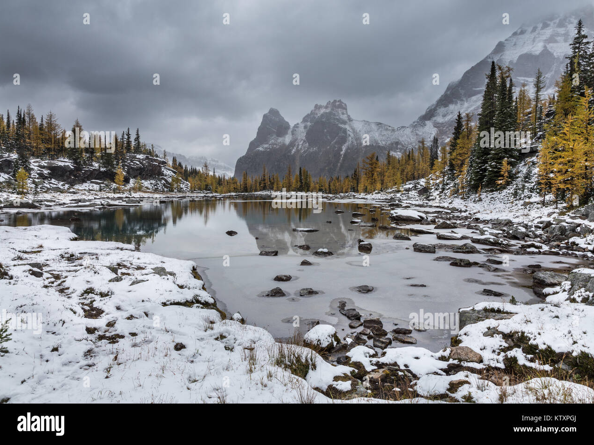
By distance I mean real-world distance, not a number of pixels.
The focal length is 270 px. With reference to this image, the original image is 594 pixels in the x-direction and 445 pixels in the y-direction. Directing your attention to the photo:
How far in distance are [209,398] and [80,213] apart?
5637cm

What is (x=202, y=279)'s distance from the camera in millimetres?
14893

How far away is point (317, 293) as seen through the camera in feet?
41.6

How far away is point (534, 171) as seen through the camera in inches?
1721

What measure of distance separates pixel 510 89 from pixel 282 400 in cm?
8173

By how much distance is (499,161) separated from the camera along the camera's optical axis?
49.1 metres

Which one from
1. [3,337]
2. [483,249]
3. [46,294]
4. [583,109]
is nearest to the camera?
[3,337]

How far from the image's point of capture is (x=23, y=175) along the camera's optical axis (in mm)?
67133

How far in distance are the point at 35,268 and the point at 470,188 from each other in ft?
219

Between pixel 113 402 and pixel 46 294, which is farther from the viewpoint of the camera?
pixel 46 294

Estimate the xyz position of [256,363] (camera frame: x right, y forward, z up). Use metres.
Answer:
(-0.90, 6.10, -3.18)

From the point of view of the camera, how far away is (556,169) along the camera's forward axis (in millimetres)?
32248

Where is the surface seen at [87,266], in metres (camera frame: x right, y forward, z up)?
(-10.25, 13.30, -2.16)

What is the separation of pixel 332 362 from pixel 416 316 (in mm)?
4722

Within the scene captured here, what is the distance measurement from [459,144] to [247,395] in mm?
74093

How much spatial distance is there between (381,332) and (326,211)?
51652mm

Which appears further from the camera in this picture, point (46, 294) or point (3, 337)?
point (46, 294)

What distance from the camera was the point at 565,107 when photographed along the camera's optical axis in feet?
159

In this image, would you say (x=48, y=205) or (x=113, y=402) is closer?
(x=113, y=402)

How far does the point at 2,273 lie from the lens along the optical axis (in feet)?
33.1

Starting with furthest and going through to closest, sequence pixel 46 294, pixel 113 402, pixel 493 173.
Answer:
pixel 493 173
pixel 46 294
pixel 113 402

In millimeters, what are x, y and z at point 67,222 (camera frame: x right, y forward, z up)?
(-30666, 36255, 16)

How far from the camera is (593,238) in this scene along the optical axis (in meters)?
20.3
